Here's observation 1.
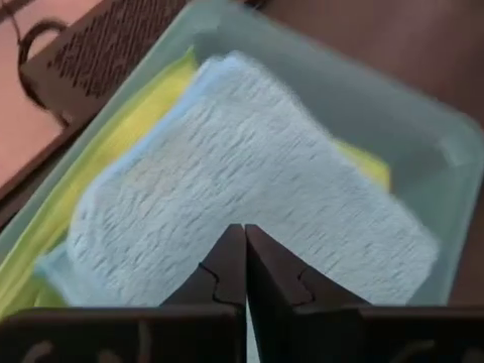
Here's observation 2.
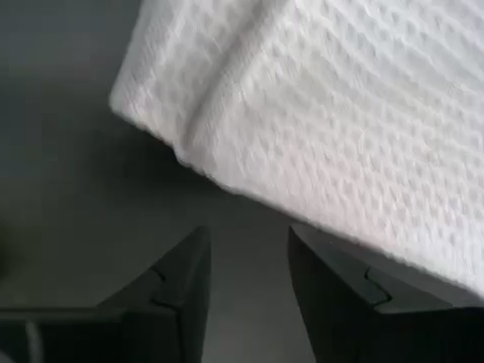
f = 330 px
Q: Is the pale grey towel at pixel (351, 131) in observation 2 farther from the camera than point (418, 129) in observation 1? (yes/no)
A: no
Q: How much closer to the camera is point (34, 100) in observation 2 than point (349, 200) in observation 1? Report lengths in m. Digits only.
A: 0.032
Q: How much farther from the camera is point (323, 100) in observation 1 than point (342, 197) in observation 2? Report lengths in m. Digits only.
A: 0.074
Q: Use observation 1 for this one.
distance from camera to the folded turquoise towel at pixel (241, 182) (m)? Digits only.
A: 0.147
